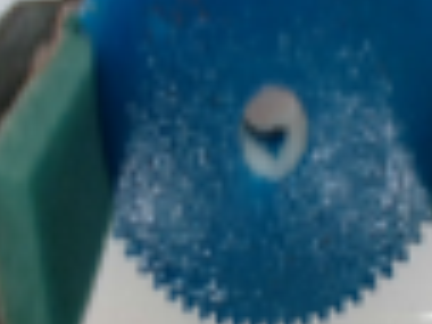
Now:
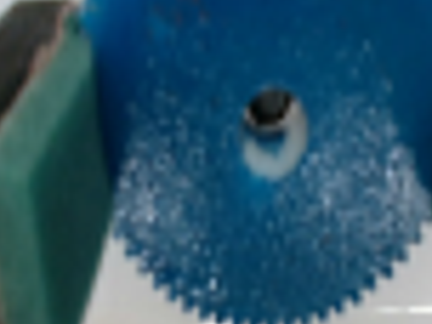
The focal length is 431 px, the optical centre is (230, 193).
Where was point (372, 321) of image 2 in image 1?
out of view
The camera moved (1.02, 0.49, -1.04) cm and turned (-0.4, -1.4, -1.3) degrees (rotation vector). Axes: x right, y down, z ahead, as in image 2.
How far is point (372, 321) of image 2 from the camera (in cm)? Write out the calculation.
In image 1: out of view, so can't triangulate
Depth by eye: about 37.8 cm
